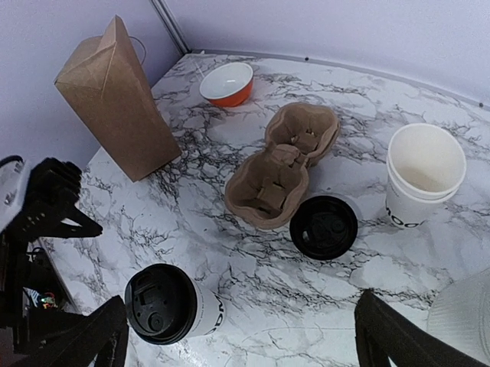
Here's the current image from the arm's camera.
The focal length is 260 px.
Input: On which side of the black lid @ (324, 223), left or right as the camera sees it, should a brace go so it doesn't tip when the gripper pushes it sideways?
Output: Right.
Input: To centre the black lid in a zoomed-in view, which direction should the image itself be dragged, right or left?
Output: Left.
